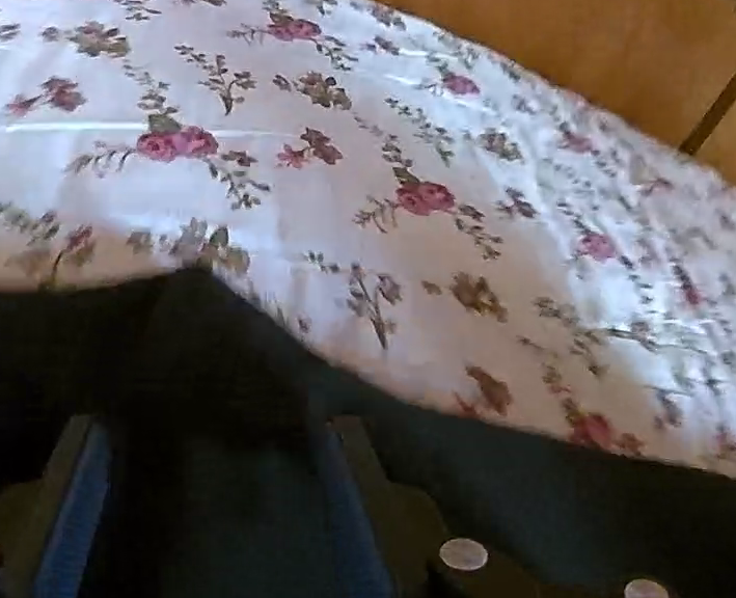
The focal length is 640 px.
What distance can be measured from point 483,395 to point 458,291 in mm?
42

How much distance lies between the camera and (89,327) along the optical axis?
13.1cm

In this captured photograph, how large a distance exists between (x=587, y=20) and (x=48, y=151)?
42.4 cm

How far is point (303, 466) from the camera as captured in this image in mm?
135

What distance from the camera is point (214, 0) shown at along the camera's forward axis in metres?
0.295

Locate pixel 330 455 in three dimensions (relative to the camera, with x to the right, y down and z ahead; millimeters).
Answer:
(-6, 27, 109)

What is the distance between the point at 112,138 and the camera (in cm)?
20.0

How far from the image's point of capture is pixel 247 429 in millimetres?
134

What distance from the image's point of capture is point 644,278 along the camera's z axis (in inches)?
12.32

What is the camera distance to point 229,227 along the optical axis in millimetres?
201

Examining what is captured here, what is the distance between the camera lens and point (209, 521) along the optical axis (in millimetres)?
119

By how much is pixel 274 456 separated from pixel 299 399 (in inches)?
0.59

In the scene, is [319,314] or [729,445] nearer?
[319,314]

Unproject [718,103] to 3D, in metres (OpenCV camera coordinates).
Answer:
(0.357, -0.178, 0.544)

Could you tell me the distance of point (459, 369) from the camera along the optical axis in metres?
0.212

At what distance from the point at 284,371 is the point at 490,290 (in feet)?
0.393

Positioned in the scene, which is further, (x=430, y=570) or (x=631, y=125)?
(x=631, y=125)

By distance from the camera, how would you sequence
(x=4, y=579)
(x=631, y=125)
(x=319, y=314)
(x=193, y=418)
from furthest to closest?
(x=631, y=125)
(x=319, y=314)
(x=193, y=418)
(x=4, y=579)

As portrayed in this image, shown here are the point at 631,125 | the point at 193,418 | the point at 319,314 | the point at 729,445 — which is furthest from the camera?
the point at 631,125

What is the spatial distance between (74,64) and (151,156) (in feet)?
0.192

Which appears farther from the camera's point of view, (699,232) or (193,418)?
(699,232)

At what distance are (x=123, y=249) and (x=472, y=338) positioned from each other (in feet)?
0.396

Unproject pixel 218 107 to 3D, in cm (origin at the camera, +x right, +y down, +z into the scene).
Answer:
(-5.7, -7.5, 23.9)
